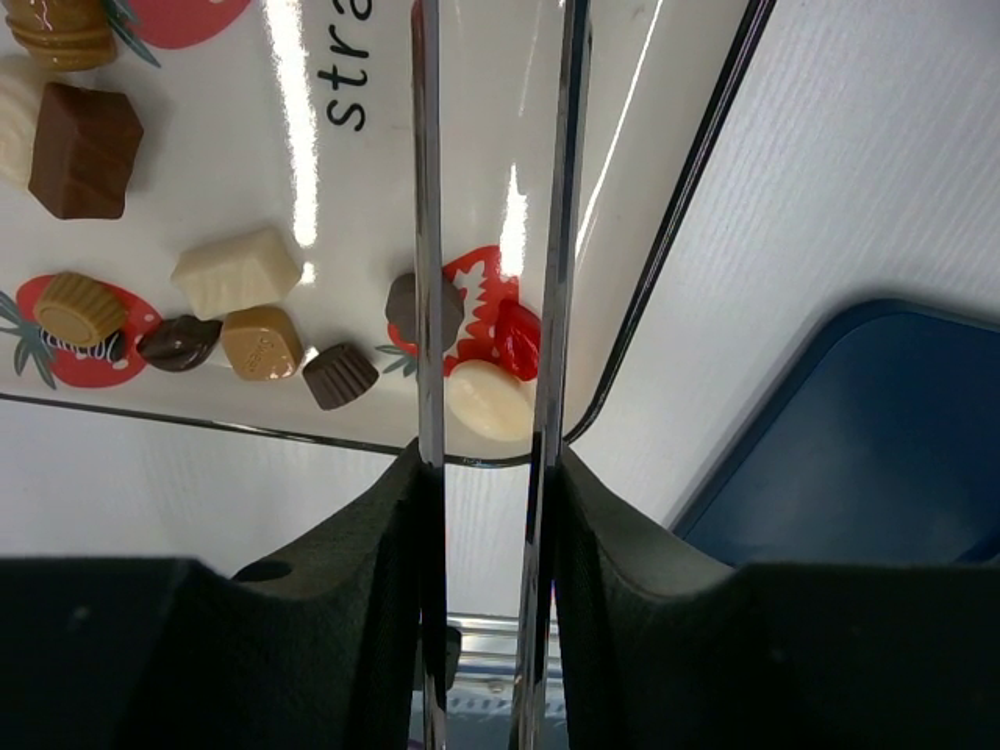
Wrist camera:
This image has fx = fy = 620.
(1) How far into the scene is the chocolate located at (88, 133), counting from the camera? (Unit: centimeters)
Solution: 16 centimeters
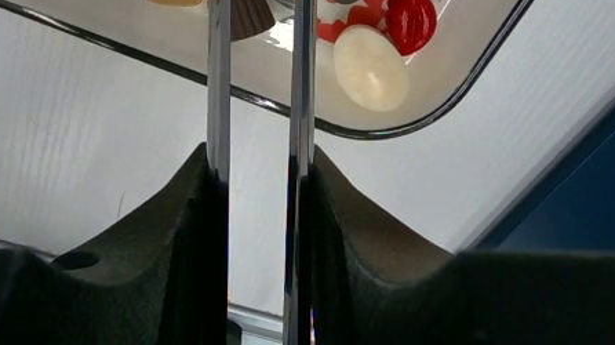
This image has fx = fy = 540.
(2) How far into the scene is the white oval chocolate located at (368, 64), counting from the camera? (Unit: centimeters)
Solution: 22 centimeters
